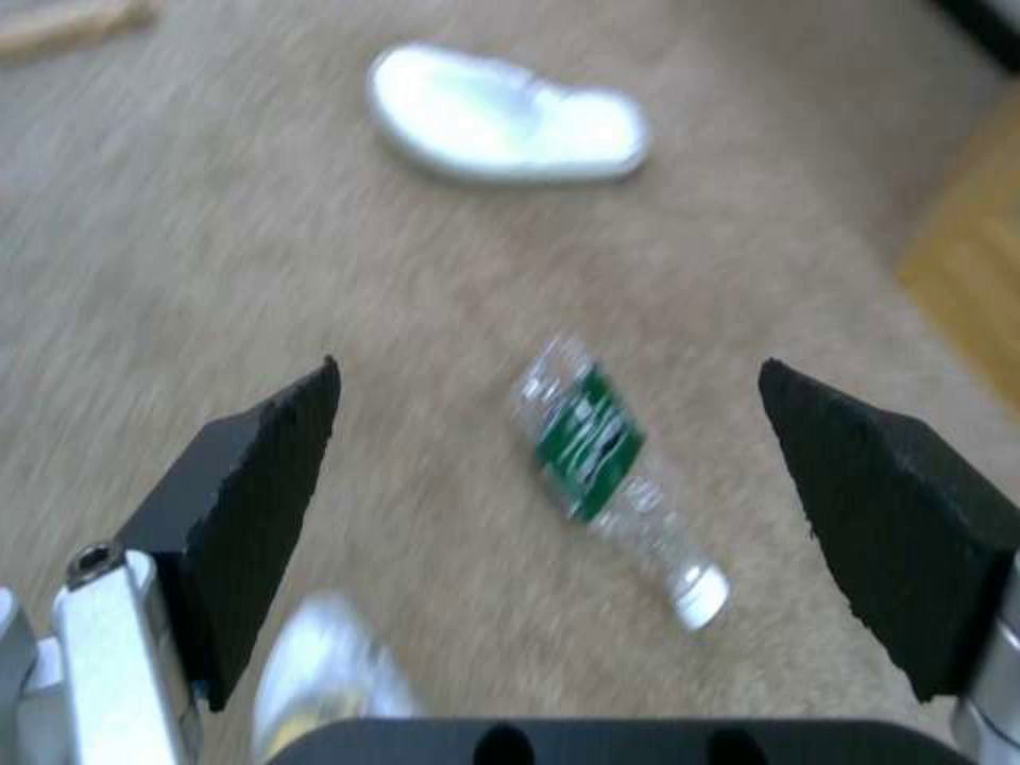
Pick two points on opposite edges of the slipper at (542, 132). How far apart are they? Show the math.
Real span ≈ 25.7 cm
Edge pixels: (367, 95), (646, 154)
Span in the image = √((646 - 367)² + (154 - 95)²) = 285 px
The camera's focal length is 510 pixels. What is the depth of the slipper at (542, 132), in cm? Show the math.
Distance from the camera = focal length × real span / span in the image = 510 × 25.7 / 285 = 46.0 cm
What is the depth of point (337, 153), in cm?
40.3
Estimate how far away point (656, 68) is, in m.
0.556
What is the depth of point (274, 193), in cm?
37.6
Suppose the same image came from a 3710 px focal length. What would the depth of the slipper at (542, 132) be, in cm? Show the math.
Distance from the camera = focal length × real span / span in the image = 3710 × 25.7 / 285 = 334.6 cm
